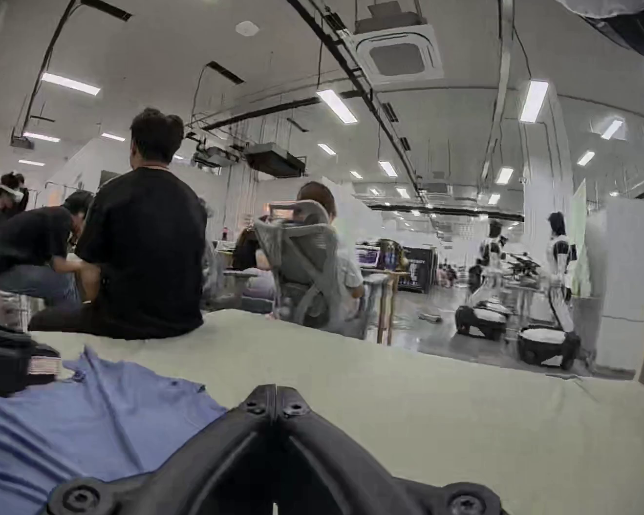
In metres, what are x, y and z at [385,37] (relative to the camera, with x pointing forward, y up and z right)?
(2.426, 2.409, 0.790)

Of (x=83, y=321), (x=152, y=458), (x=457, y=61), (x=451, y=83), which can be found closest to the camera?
(x=152, y=458)

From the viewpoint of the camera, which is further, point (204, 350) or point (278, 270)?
point (278, 270)

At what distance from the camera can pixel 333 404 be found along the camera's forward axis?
55.7 cm

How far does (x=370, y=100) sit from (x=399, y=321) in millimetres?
3674

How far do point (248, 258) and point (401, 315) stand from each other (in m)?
3.00

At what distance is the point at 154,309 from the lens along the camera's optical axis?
78.1cm

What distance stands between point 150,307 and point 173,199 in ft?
1.23

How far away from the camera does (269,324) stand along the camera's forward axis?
1.17m

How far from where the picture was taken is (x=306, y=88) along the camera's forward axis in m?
5.52

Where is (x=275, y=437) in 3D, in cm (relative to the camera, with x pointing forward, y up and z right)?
(8.1, -6.1, -1.4)

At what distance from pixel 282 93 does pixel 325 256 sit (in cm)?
594.7

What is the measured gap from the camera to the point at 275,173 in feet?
23.86

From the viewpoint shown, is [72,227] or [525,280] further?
[525,280]

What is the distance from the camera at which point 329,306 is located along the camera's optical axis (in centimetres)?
133.0

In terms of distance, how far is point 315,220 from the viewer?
3.946 ft

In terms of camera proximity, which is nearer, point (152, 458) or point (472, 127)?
point (152, 458)

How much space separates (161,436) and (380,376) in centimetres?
58.9

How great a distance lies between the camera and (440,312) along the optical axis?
4634 mm

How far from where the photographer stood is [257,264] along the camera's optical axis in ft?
6.92

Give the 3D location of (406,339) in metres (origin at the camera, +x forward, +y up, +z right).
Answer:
(2.952, -0.902, 0.963)

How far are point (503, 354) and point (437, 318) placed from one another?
161.4 centimetres

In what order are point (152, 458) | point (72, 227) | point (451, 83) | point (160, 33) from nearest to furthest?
point (152, 458) → point (72, 227) → point (160, 33) → point (451, 83)
